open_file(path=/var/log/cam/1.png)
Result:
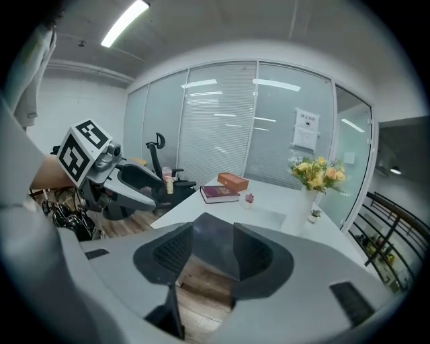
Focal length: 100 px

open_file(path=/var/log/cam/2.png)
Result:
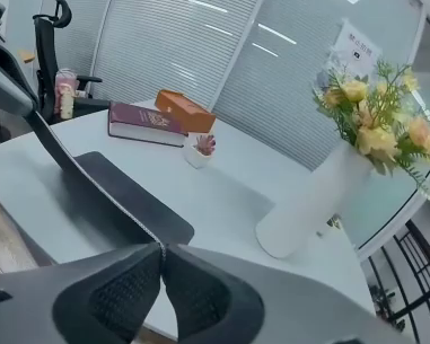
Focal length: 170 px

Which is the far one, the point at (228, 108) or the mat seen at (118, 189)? The point at (228, 108)
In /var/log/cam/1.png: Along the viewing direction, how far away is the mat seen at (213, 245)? 299 millimeters
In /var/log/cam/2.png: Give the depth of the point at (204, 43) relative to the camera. 956 millimeters
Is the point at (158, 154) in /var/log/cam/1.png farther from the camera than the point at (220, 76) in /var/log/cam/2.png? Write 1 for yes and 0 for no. 1
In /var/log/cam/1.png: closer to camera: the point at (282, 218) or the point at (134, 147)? The point at (282, 218)
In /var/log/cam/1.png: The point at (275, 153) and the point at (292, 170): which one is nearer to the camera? The point at (292, 170)
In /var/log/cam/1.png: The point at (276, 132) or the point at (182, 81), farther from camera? The point at (182, 81)
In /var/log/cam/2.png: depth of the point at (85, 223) 179 millimeters
